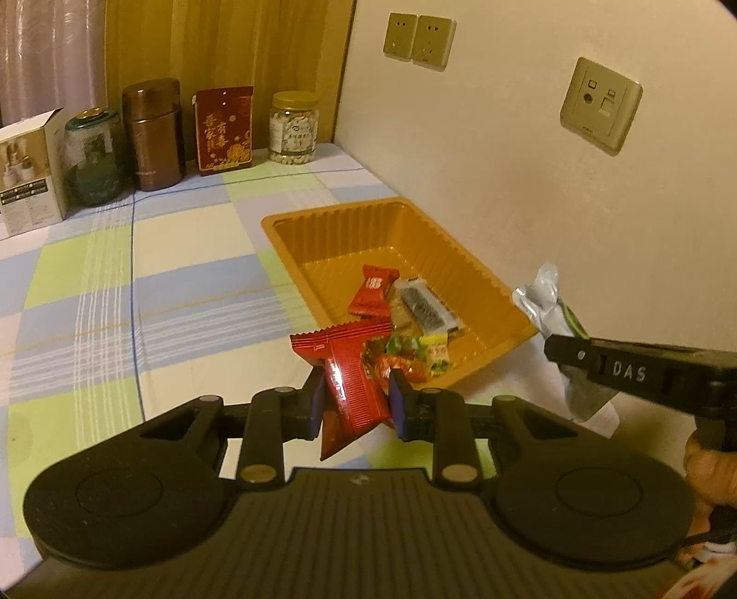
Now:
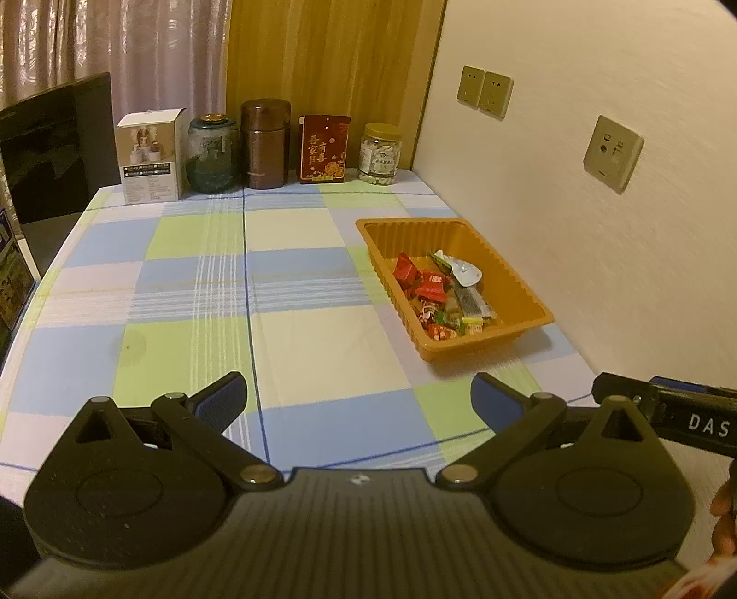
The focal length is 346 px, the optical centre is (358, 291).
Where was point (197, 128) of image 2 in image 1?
[73, 129]
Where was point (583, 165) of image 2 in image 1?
[560, 119]
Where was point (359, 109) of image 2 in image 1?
[266, 77]
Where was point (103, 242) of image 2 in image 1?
out of view
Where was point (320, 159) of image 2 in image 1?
[220, 143]
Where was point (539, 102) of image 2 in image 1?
[493, 44]
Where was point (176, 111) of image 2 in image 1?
[48, 114]
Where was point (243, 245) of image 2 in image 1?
[130, 270]
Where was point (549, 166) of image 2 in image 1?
[512, 122]
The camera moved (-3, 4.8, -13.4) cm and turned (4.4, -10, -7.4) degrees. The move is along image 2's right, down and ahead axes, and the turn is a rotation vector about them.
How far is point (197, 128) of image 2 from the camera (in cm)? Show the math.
In image 1: (73, 129)
Lens distortion: too large to triangulate
Depth ≈ 60.1 cm
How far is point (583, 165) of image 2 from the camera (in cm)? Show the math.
In image 1: (560, 119)
Lens distortion: too large to triangulate
Depth ≈ 41.7 cm
